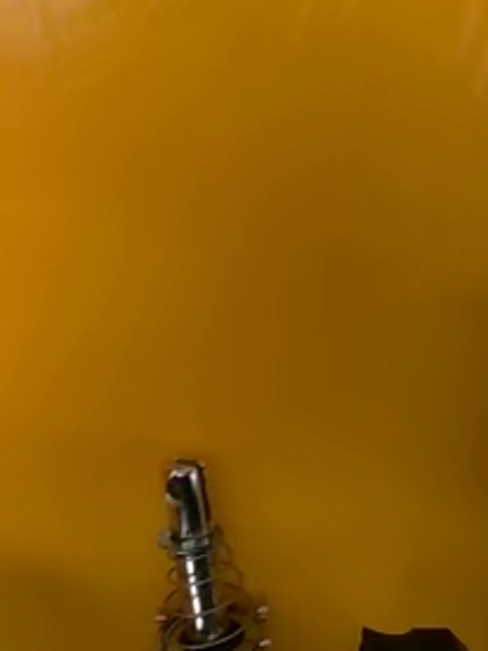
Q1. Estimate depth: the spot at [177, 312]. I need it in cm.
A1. 11.8 cm

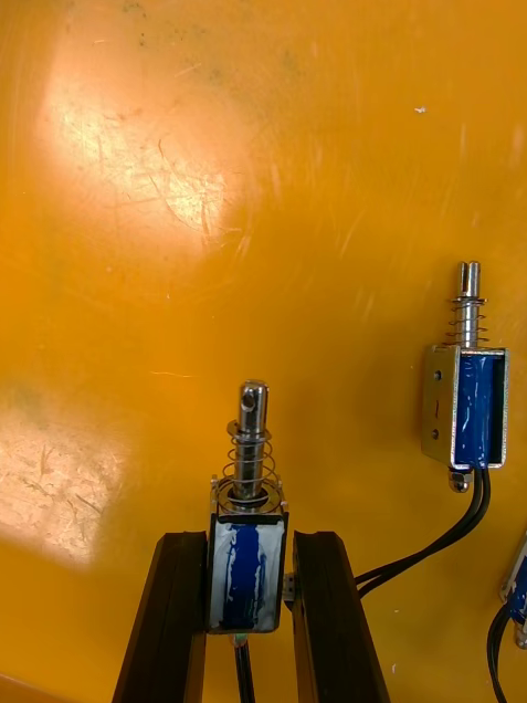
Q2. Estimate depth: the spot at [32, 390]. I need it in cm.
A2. 12.2 cm

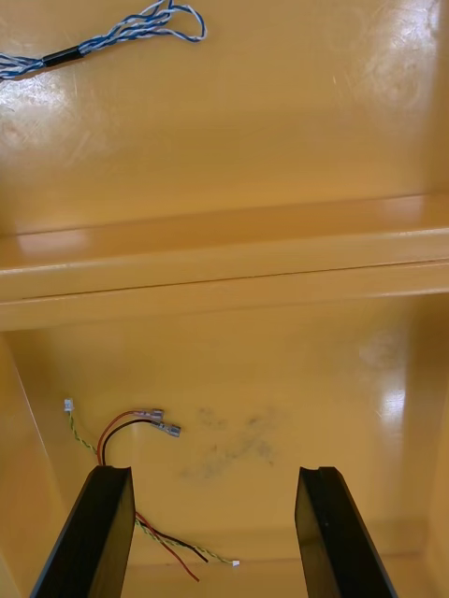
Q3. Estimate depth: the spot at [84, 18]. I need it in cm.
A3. 17.9 cm

